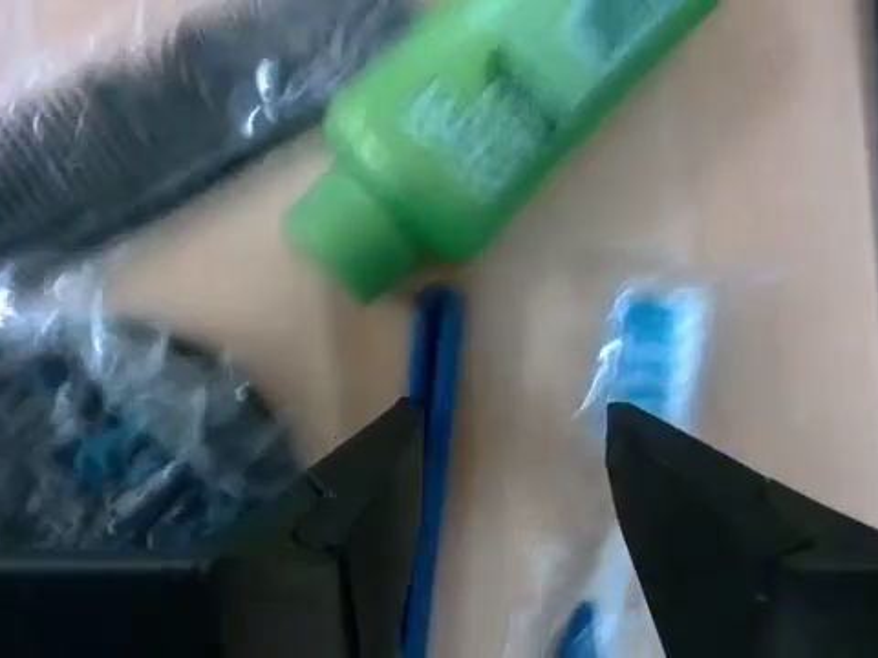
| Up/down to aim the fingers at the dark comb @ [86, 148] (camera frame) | up |
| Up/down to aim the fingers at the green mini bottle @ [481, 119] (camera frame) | up |
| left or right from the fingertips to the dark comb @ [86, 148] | left |
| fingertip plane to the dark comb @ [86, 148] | 23 millimetres |
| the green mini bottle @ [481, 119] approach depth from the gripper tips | 15 millimetres |
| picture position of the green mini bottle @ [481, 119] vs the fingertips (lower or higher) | higher |
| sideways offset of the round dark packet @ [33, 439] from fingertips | left 88 millimetres |
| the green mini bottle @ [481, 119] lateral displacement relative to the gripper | left 6 millimetres |
